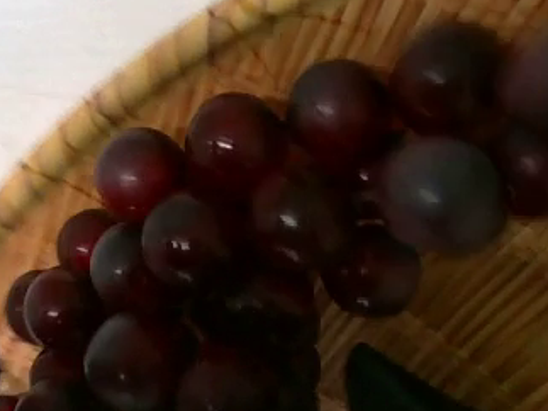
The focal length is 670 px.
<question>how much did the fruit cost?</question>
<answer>can't tell from a photo</answer>
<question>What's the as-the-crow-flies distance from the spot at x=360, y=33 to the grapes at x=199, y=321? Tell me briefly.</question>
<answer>Close to 6.7 cm.</answer>
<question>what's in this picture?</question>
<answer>a bunch of dark red grapes lying in a woven basket or tray on a white surface, with a dark object poking in at the bottom.</answer>
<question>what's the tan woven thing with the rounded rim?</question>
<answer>it looks like a shallow wicker basket or tray.</answer>
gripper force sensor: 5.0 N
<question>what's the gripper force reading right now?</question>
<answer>5.0 N</answer>
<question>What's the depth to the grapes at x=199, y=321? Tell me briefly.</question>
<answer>That's 13.4 cm.</answer>
